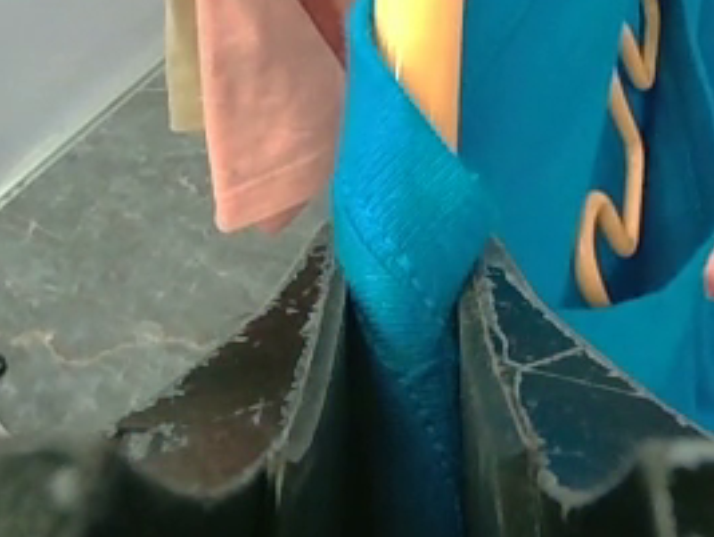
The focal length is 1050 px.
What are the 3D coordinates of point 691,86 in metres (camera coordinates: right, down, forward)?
(0.070, -0.038, 0.212)

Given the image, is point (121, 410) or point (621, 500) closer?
point (621, 500)

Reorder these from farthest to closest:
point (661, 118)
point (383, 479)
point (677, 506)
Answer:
point (661, 118), point (383, 479), point (677, 506)

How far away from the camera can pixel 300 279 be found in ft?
0.398

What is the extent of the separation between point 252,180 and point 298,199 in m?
0.028

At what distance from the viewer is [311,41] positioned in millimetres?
514

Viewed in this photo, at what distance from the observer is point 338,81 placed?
53.4 cm

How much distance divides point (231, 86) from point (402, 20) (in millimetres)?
410

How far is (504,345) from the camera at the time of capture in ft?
0.325

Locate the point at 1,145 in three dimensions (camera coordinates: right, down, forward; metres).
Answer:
(-0.329, -0.116, 0.983)

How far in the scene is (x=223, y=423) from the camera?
83mm

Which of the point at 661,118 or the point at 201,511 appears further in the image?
the point at 661,118

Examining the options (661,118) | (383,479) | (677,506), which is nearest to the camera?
(677,506)

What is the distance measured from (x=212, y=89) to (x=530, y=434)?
47.1 centimetres

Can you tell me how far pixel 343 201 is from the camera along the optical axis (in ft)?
0.386

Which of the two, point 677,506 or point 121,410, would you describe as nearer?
point 677,506

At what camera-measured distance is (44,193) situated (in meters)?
0.916

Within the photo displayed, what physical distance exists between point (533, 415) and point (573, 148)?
11.0cm

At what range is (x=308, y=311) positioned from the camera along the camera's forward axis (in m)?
0.109

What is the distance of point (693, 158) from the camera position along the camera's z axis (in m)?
0.213

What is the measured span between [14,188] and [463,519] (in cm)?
88.9

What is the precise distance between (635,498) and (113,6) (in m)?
1.010

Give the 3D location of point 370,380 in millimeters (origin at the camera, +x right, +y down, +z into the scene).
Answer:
(2, 12, 112)
